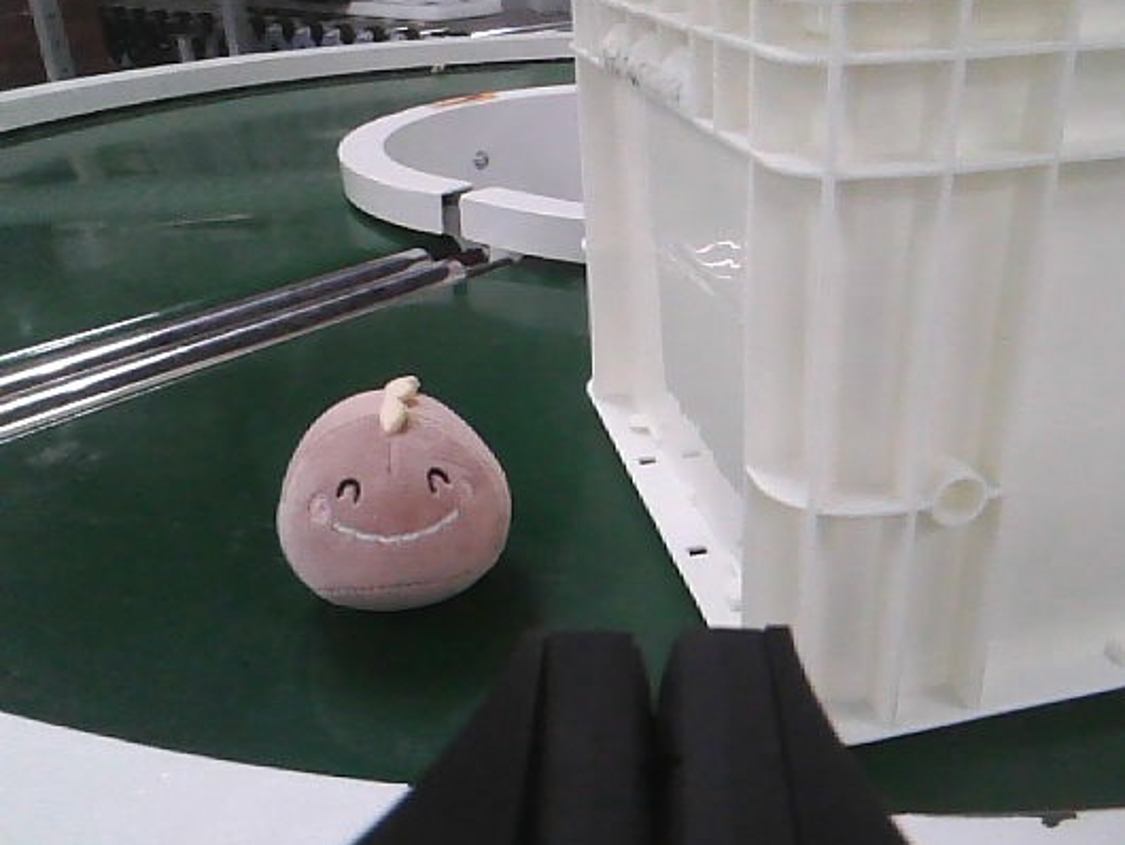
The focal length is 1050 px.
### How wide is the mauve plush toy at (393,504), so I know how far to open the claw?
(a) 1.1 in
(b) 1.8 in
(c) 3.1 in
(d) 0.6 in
(c)

